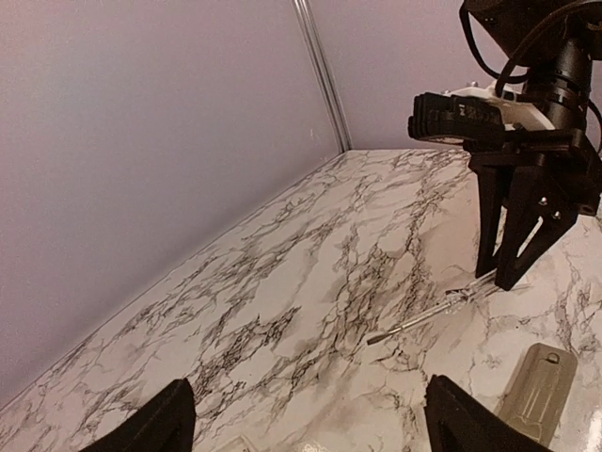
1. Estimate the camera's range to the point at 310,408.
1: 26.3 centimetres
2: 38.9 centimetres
1
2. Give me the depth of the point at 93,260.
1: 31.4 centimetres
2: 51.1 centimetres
2
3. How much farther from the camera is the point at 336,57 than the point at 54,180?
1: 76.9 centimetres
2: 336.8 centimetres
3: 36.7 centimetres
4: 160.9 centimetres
3
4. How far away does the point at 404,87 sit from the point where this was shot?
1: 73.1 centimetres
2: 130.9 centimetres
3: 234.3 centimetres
1
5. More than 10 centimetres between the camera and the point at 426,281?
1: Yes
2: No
1
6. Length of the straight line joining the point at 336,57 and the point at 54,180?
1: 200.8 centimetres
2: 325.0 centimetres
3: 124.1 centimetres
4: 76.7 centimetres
4
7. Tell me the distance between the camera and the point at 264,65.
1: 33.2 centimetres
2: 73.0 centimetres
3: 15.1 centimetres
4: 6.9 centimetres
2
